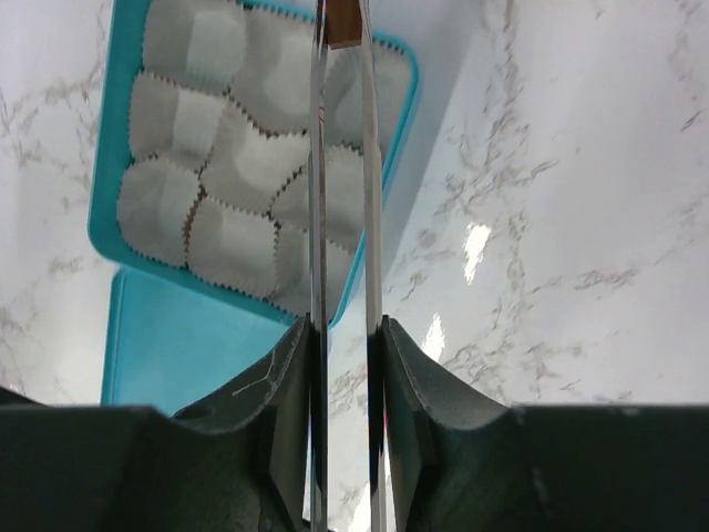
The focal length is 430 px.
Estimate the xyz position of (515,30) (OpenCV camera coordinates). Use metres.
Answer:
(0.101, -0.146, 0.265)

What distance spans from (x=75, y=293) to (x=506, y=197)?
0.36m

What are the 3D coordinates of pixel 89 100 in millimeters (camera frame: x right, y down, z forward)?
(-203, -128, 330)

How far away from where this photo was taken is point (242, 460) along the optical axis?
51 millimetres

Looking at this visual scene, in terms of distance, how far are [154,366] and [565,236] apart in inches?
13.75

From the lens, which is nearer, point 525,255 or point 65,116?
point 525,255

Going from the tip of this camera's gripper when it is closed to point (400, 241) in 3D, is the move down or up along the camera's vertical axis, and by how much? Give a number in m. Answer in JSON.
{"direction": "up", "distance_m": 0.039}

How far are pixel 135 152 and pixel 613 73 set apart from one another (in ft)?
1.05

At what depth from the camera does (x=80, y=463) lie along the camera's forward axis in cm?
3.2

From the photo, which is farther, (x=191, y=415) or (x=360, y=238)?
(x=360, y=238)

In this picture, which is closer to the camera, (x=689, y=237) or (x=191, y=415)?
(x=191, y=415)

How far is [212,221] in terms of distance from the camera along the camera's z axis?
1.028 feet

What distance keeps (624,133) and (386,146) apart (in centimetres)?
14.9

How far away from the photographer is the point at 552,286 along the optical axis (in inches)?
11.80

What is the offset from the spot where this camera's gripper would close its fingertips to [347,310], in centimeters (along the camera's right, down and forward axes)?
(-0.2, 1.3, 18.4)

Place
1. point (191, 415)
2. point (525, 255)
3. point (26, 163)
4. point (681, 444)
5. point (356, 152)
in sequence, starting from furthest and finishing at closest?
point (26, 163) → point (525, 255) → point (356, 152) → point (191, 415) → point (681, 444)

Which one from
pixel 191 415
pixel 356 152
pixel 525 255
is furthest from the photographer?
pixel 525 255

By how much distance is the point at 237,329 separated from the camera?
1.169 feet

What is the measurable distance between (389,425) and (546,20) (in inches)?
10.44

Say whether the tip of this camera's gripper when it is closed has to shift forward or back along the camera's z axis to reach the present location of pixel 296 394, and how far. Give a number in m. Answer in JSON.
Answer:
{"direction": "back", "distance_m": 0.057}

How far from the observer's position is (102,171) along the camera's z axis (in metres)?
0.29

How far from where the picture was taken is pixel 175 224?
1.099 ft

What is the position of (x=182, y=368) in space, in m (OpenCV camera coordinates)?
(-0.149, 0.089, 0.377)

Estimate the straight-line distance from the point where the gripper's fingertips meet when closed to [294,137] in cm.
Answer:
16.9

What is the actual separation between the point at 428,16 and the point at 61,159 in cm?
30.2

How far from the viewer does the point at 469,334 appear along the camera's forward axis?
0.32m

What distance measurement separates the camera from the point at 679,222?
27.5cm
